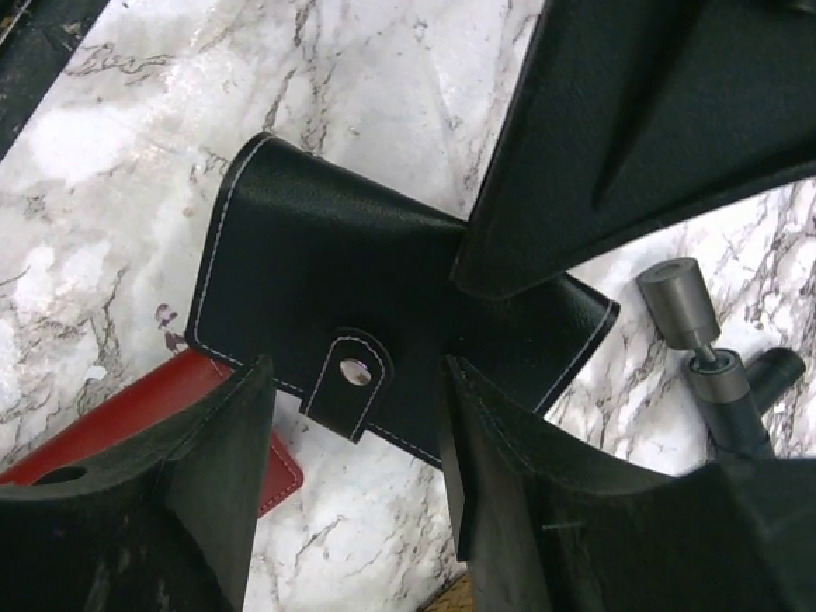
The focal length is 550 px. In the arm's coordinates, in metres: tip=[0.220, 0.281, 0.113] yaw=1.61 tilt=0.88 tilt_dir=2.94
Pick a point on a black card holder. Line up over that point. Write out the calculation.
Black card holder: pixel (347, 310)
Going straight down, the gripper lands at: (354, 369)
Error right in the picture ≈ -0.002 m
Error up in the picture ≈ 0.016 m
Picture right, in the arm's axes = (cos(yaw), sin(yaw)) = (cos(1.61), sin(1.61)) = (-0.039, 0.999)
Picture up, in the arm's axes = (-sin(yaw), cos(yaw)) = (-0.999, -0.039)
Move = error right × picture right + error up × picture up = -0.002 × (-0.039, 0.999) + 0.016 × (-0.999, -0.039) = (-0.016, -0.003) m
Target = tip + move = (0.220, 0.281) + (-0.016, -0.003) = (0.204, 0.278) m
Distance to move = √((-0.016)² + (-0.003)²) = 0.016 m
Already lined up (within 0.02 m)? 0.016 < 0.02, so yes
